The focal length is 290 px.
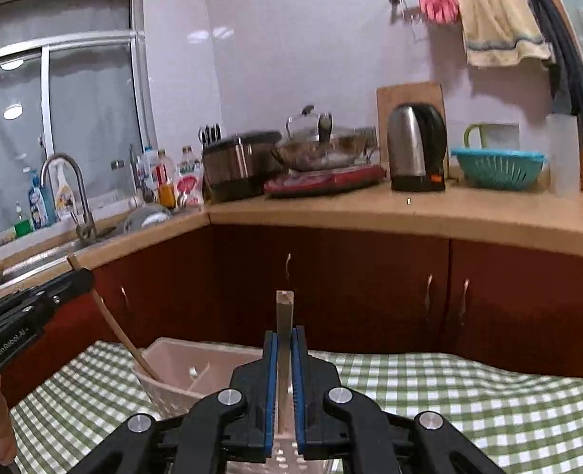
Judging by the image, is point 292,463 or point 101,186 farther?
point 101,186

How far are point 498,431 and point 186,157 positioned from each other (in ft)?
4.394

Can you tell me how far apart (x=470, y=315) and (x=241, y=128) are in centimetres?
142.2

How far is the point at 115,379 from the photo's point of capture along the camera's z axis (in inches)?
16.50

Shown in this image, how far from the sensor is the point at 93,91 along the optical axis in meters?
1.166

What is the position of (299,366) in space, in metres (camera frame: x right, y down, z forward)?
(0.003, 0.044, 0.094)

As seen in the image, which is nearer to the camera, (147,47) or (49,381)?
(49,381)

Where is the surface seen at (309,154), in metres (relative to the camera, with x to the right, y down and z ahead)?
(0.054, -0.241, 0.831)

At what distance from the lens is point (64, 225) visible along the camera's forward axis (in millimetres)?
990

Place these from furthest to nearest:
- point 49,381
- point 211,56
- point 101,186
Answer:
point 211,56, point 101,186, point 49,381

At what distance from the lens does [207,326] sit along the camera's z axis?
926 mm

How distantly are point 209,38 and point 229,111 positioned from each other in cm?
54.4

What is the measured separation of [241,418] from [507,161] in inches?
29.66

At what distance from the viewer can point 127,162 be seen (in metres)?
1.282

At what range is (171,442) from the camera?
0.195ft

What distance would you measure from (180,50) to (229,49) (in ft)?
0.921

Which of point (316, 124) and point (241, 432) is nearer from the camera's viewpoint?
point (241, 432)

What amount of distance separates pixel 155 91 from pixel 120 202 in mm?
605

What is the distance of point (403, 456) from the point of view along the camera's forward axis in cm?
5.8

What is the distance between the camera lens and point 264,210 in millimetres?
744

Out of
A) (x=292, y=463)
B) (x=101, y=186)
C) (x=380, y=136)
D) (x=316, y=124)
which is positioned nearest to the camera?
(x=292, y=463)

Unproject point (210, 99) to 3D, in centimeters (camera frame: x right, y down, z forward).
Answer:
(-45.5, -79.7, 150.7)

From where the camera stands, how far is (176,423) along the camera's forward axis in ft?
0.219
